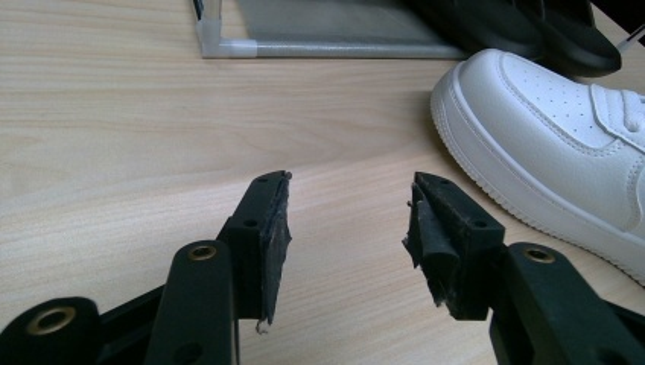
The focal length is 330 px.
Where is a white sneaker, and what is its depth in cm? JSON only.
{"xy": [543, 133], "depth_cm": 18.4}
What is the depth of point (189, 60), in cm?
20.9
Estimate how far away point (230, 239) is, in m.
0.073
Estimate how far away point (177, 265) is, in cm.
6.7
